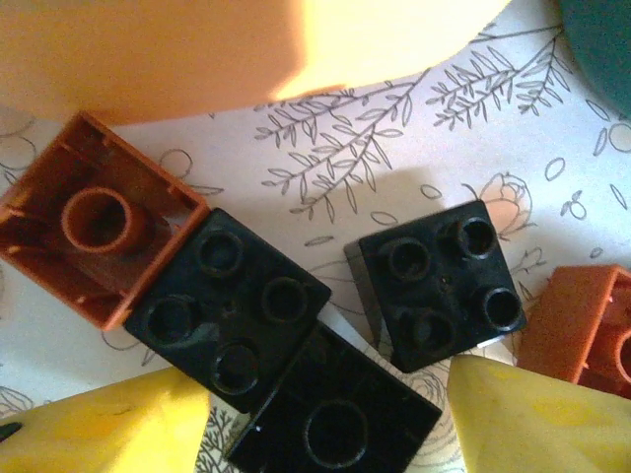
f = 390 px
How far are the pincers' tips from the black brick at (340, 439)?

0.019 m

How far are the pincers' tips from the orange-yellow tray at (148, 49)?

0.078 m

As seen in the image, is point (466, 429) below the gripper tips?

yes

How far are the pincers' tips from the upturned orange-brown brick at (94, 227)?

0.065 m

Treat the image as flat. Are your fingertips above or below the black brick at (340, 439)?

above

